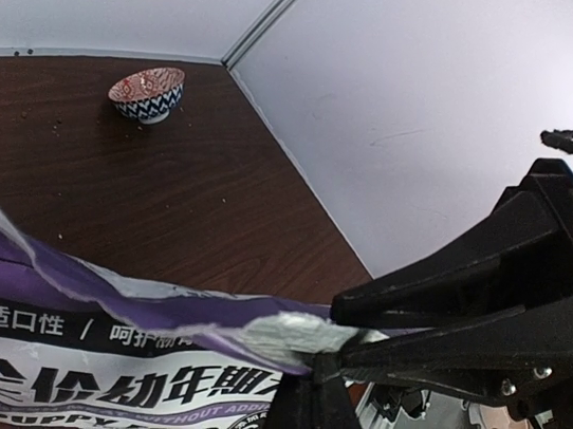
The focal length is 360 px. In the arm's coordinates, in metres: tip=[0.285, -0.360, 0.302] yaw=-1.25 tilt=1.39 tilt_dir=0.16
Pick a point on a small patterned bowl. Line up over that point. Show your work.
Small patterned bowl: at (151, 104)
Where the gripper would land: (177, 413)
Offset right in the image ≈ -0.102 m
Offset up in the image ≈ 0.370 m
Image right, in the arm's axes = (cos(yaw), sin(yaw)) = (cos(-1.25), sin(-1.25)) = (0.315, -0.949)
Image up, in the arm's axes = (-sin(yaw), cos(yaw)) = (0.949, 0.315)
Move = offset right × image right + offset up × image up = -0.102 × (0.315, -0.949) + 0.370 × (0.949, 0.315) = (0.319, 0.213) m
Goal = tip + move = (0.285, -0.360) + (0.319, 0.213) = (0.604, -0.147) m
Distance to move = √(0.319² + 0.213²) = 0.384 m
Lined up already (within 0.02 m)? 0.384 ≥ 0.02, so no
